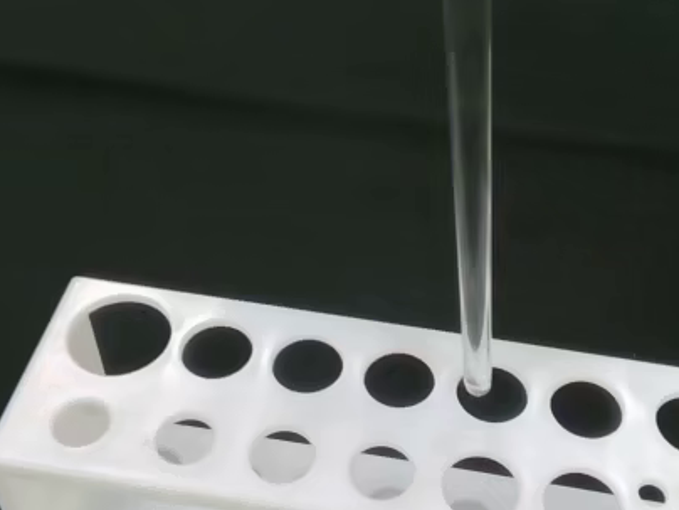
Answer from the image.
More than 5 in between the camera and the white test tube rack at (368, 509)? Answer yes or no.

yes

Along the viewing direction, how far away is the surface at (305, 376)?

About 12.7 in.

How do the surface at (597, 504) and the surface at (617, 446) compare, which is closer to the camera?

The surface at (617, 446) is nearer.

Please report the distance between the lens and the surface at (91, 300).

Roughly 13.2 in.

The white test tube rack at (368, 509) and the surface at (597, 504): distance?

Best guess: 4.9 in.

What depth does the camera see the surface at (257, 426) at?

Somewhere near 11.8 in.

